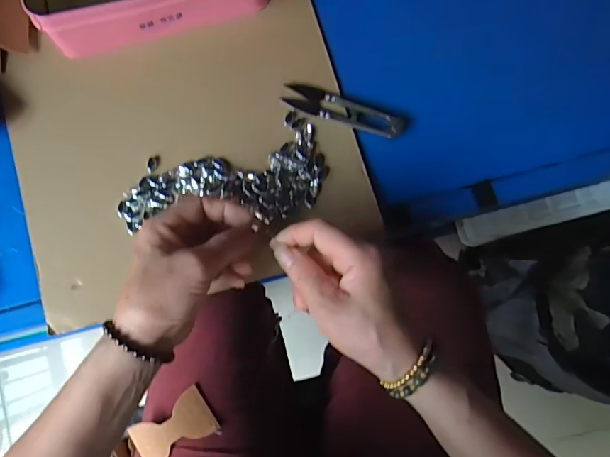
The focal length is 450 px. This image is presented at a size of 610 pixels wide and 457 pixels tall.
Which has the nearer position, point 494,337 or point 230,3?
point 230,3

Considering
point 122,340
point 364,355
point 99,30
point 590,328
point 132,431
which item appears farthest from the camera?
point 590,328

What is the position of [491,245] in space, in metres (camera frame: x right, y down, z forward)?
(0.366, 0.036, 0.960)

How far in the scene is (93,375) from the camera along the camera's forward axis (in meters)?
0.259

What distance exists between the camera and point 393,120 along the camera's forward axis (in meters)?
0.389

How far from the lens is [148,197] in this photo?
14.45 inches

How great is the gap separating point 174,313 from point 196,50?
31.1 centimetres

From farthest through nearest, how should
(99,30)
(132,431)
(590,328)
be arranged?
(590,328), (132,431), (99,30)

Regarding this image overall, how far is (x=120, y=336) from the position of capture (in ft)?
0.852

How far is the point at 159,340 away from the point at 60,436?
0.262 ft

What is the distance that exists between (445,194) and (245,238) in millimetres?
182

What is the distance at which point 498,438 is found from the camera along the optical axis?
0.298 m

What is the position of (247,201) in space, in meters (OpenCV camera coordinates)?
(-0.050, -0.023, 0.376)

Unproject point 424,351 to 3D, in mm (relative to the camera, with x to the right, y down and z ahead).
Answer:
(74, 78, 298)

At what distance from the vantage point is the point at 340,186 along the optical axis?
384 millimetres

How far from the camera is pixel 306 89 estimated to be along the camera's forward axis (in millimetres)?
392

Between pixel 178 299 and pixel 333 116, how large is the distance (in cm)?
21.1

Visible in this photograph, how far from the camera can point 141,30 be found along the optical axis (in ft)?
1.231

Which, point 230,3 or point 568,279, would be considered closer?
point 230,3

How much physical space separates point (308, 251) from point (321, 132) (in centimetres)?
11.5

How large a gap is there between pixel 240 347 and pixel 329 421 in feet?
0.412

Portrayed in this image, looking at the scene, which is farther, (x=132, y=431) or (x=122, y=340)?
(x=132, y=431)

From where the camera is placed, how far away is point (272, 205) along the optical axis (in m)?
0.369
